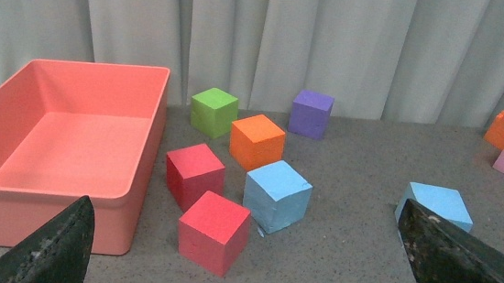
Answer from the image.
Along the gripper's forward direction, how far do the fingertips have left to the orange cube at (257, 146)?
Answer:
Measured along the approach axis, the fingertips are short of the orange cube at (257, 146) by 0.385m.
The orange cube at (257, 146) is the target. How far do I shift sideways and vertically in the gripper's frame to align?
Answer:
The in-plane displacement from the gripper axis to the orange cube at (257, 146) amounts to 0.060m to the right and 0.207m down.
